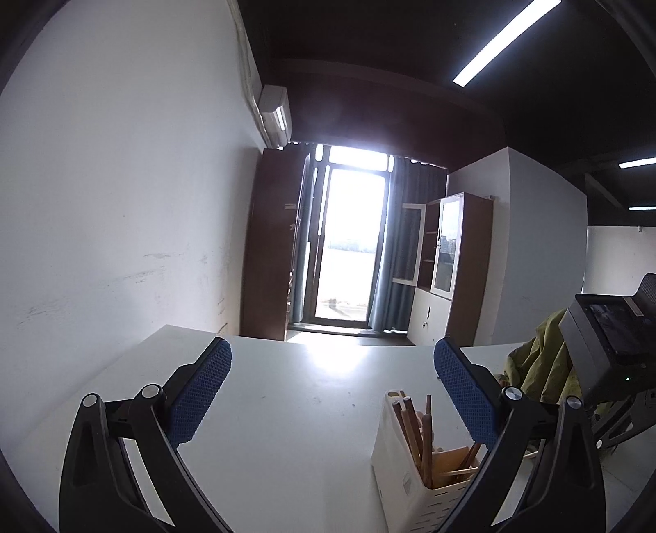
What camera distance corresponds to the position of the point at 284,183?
2137 millimetres

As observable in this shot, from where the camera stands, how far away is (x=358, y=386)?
25.32 inches

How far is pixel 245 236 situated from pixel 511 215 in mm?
2475

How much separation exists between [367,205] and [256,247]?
5.750ft

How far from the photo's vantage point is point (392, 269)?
10.542 ft

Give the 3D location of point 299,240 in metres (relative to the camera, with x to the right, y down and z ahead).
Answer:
(-0.404, -0.378, 3.118)

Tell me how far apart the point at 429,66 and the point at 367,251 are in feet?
8.00

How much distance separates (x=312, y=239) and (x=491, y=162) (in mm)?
2411

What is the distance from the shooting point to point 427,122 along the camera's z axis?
97.91 inches

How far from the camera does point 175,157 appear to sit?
811mm

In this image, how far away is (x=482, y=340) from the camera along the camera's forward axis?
214.3 centimetres

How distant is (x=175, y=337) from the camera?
0.75 m

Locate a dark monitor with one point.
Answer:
(607,341)

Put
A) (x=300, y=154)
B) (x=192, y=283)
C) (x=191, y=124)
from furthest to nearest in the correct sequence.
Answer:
(x=300, y=154), (x=192, y=283), (x=191, y=124)

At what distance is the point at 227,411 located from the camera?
46.0 centimetres

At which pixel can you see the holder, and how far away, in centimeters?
[404, 471], 21.4 centimeters

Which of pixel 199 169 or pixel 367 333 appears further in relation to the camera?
pixel 367 333

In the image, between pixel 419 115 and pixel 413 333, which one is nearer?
pixel 419 115

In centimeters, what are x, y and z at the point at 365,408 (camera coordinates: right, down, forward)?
(8.1, 33.3, 54.4)
